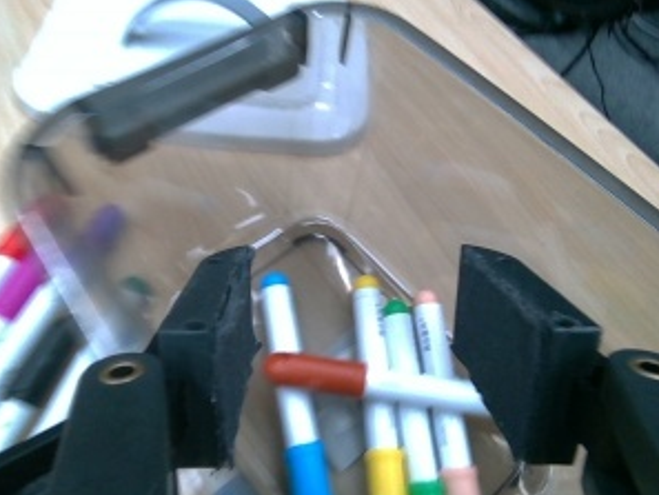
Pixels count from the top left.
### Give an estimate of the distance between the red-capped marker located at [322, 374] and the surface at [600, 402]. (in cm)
roughly 16.5 cm

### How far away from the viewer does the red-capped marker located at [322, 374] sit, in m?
roughly 0.224 m

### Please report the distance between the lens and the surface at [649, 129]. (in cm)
roughly 140.4 cm

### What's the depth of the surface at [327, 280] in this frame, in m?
roughly 0.278 m

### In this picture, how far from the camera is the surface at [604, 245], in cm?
roughly 18.7 cm

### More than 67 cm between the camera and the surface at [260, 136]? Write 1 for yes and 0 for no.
0

